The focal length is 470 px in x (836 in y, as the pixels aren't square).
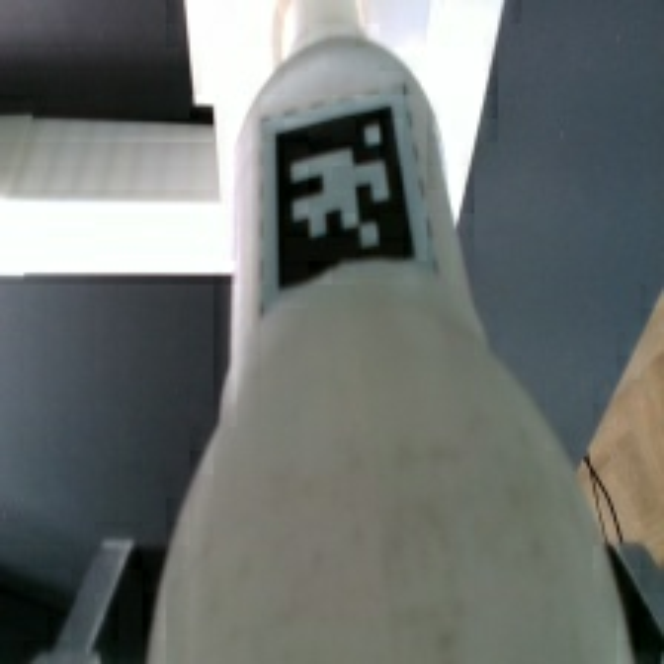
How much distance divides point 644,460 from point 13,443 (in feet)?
5.59

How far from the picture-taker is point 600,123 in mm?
217

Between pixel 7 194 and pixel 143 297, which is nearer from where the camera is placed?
pixel 7 194

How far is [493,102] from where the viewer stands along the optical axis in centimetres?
20.7

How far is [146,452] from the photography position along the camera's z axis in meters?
0.28

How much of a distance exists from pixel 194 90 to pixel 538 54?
0.14 m

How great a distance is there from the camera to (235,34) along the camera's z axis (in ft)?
0.52

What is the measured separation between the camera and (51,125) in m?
0.19

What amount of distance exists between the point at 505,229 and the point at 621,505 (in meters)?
1.65

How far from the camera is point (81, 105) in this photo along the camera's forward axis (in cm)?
18.9

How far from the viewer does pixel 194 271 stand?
189 millimetres

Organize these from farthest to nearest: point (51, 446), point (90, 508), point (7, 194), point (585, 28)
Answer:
point (90, 508) > point (51, 446) > point (585, 28) > point (7, 194)

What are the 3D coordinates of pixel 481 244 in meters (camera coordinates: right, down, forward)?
(0.074, -0.024, 0.240)

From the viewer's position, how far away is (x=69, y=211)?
0.17 m

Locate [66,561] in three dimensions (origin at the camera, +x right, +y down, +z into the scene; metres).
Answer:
(-0.184, 0.090, 0.320)

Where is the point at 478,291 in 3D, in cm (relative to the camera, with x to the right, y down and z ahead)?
(7.7, -1.1, 25.3)

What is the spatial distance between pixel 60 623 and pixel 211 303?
0.717ft

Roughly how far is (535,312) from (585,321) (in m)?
0.03

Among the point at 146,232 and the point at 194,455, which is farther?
the point at 194,455

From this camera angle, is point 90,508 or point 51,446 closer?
point 51,446

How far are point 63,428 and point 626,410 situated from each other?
1500mm

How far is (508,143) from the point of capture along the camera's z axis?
0.710 feet

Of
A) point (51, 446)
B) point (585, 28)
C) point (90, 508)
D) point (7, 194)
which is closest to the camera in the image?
point (7, 194)
